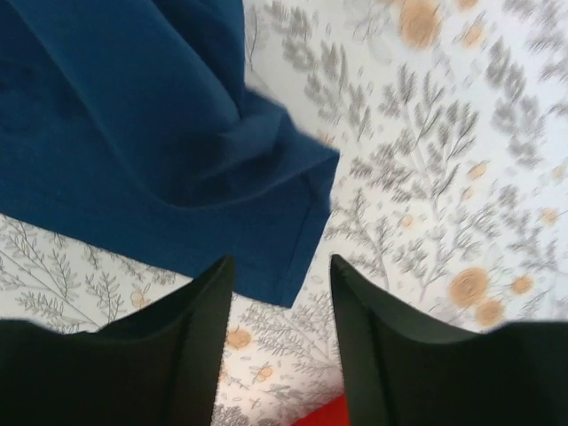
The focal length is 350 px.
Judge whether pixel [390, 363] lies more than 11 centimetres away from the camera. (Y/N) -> N
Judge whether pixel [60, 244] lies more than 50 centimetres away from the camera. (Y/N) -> N
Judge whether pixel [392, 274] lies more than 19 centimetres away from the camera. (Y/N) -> Y
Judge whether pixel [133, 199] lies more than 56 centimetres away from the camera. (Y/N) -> N
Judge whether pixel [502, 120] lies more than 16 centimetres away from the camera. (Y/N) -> Y
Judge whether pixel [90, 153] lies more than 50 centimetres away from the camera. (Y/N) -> N
